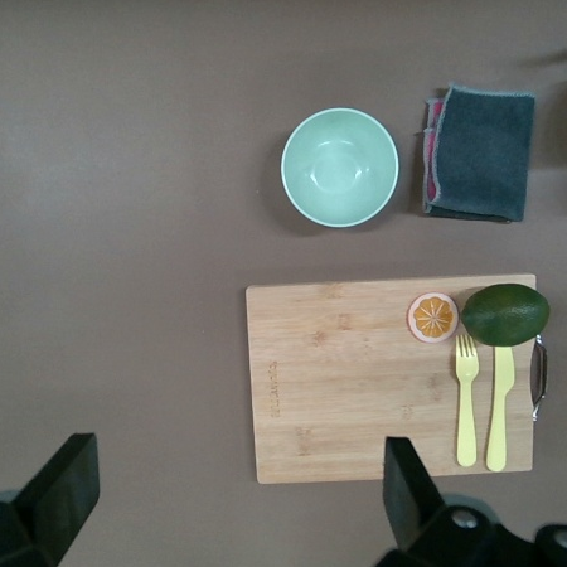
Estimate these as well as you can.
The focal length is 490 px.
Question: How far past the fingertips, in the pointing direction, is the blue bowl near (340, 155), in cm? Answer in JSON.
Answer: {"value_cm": 38.9}

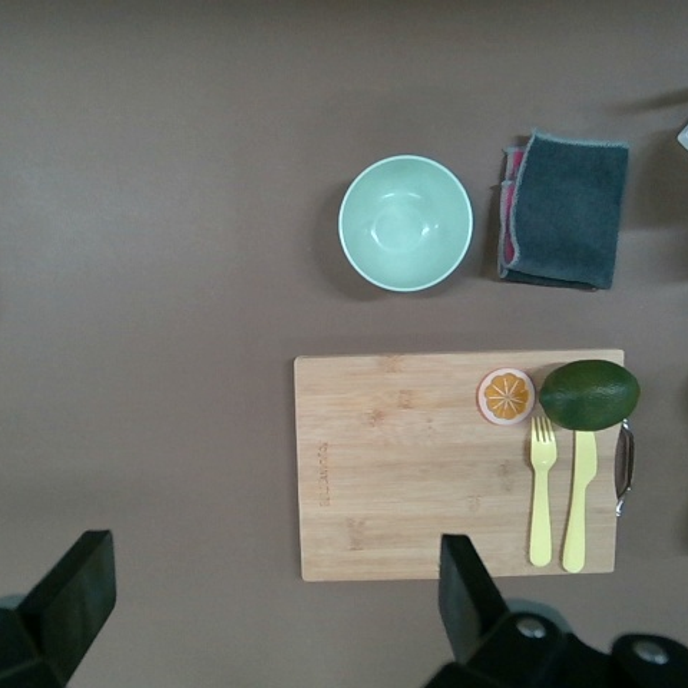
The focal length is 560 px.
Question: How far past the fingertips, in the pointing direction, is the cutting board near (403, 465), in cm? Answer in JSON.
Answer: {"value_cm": 39.2}

